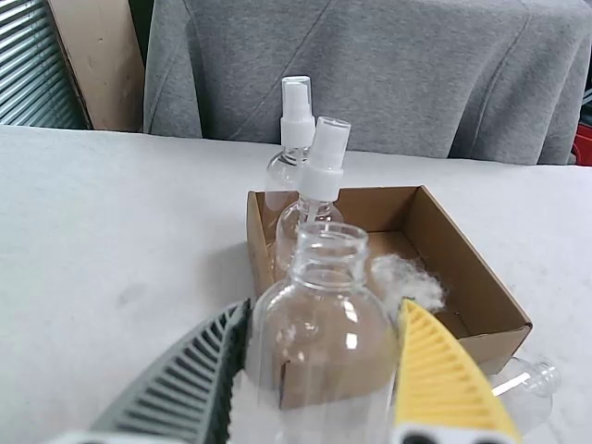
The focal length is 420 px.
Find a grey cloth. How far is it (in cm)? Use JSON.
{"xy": [370, 74], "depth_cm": 44.0}
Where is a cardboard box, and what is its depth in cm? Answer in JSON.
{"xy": [463, 268], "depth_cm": 30.3}
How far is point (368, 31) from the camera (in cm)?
41.4
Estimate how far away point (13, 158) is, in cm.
42.2
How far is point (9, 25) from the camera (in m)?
0.863
